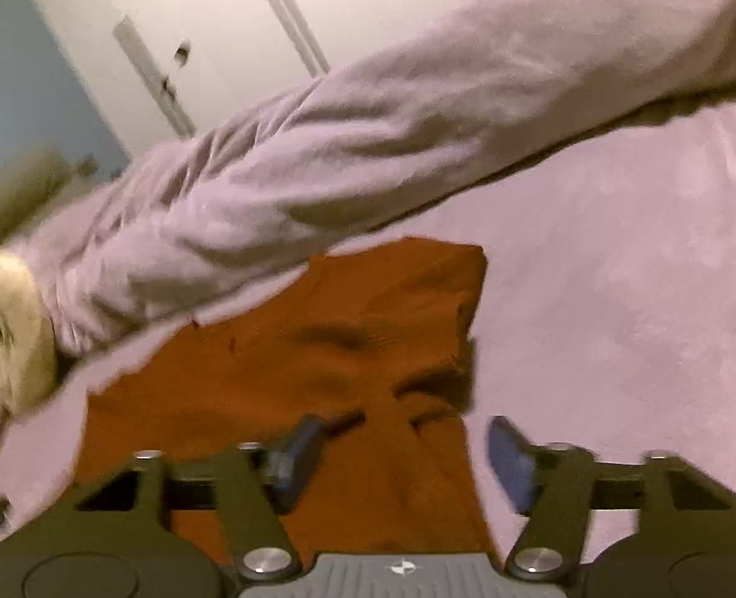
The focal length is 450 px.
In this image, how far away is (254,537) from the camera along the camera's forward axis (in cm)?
6.2

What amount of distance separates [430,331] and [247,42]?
221.1cm

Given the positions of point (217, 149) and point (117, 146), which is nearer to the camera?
point (217, 149)

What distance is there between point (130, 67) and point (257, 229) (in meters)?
2.294

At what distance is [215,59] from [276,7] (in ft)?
1.367

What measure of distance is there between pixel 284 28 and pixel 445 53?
190.1cm

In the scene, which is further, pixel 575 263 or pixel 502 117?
pixel 502 117

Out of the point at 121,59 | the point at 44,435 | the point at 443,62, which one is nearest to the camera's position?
the point at 443,62

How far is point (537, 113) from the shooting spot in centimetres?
38.7

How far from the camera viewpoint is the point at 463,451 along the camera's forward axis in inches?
8.35

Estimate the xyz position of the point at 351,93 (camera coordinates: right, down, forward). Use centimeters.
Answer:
(-2.1, -22.8, 47.6)

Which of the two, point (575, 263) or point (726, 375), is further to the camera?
point (575, 263)

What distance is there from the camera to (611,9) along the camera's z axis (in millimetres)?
332

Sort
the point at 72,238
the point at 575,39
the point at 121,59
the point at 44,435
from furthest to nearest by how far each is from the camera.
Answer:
the point at 121,59, the point at 72,238, the point at 44,435, the point at 575,39

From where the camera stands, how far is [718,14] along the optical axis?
0.285 metres

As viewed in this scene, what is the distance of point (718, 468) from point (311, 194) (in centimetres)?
43.2

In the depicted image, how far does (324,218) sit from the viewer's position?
0.480 m

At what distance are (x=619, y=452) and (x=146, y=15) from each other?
2631 mm

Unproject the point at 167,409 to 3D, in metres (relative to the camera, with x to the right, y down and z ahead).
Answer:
(-0.195, 0.104, 0.404)

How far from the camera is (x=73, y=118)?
2.026m

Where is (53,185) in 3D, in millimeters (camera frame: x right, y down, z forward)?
(-1349, -489, 1581)

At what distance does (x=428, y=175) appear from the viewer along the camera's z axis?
0.438 m

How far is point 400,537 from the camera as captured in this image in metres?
0.191
